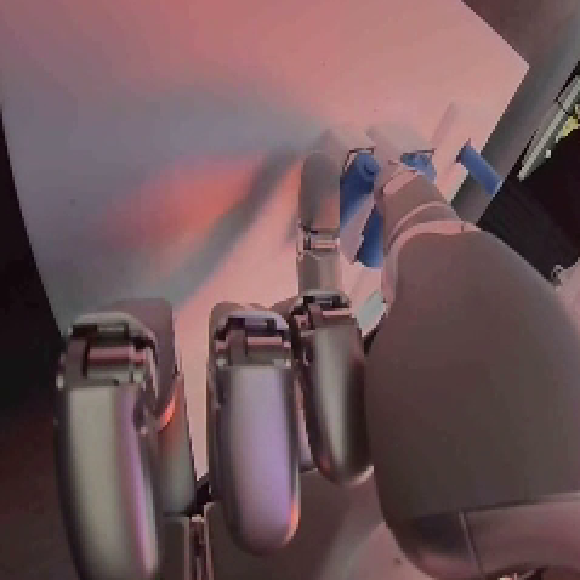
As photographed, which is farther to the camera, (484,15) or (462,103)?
(462,103)

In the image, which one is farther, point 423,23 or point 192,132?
point 423,23

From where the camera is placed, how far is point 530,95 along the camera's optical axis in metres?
0.316

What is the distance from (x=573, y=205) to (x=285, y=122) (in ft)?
9.976

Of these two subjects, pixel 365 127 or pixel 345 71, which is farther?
pixel 365 127

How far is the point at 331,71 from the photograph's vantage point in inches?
4.32

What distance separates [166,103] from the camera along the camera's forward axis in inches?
3.20

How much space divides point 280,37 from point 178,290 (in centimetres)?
8.5

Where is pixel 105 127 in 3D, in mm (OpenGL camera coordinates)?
(-48, 31, -74)

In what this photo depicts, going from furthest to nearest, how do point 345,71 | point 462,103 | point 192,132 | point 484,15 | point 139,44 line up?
point 462,103, point 484,15, point 345,71, point 192,132, point 139,44

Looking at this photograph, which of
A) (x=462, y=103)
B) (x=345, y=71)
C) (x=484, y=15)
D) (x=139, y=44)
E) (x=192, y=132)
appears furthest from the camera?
(x=462, y=103)

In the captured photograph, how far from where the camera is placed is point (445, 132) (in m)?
0.198

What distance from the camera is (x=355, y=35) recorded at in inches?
4.10

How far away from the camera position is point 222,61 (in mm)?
83

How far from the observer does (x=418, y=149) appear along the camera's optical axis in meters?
0.155

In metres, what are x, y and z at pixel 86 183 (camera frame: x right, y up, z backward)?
(-0.056, 0.022, -0.080)

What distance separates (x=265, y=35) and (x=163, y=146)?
39 mm

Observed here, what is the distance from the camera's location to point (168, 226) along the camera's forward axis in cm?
10.9

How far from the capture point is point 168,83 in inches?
3.08

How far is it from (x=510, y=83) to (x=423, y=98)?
0.172 metres

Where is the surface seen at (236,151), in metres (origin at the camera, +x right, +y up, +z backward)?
(-0.019, 0.037, -0.108)

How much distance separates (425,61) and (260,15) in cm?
10.2
